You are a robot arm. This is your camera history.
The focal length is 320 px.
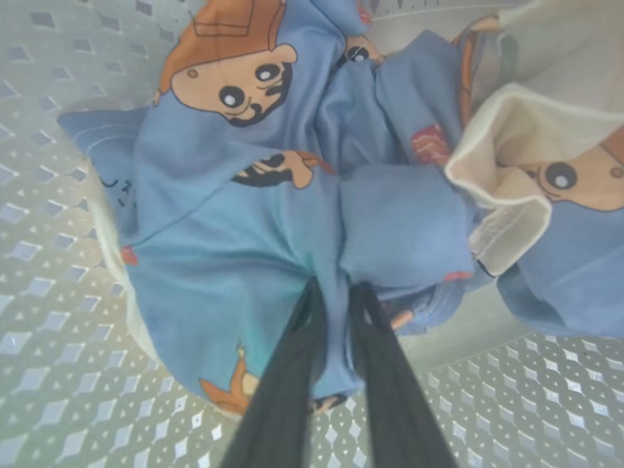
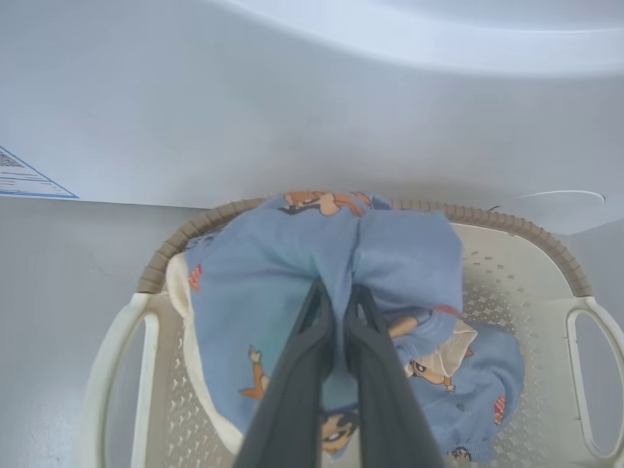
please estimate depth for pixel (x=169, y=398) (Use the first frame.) Close to 14.2cm.
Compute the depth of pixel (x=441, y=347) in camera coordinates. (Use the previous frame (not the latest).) Around 17.5cm.
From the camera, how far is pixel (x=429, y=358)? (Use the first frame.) Roughly 17.6cm from the viewpoint.
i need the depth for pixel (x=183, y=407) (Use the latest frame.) Looks like 20.1cm.
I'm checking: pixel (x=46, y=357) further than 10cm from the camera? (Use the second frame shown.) yes
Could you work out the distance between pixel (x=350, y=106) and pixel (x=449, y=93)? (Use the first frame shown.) I get 3.5cm.
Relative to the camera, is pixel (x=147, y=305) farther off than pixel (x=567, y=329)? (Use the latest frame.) no
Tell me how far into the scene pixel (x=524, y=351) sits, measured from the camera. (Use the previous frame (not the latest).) The camera is 16.0cm from pixel (x=524, y=351).
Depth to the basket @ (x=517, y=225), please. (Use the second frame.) The basket @ (x=517, y=225) sits about 20.4cm away.
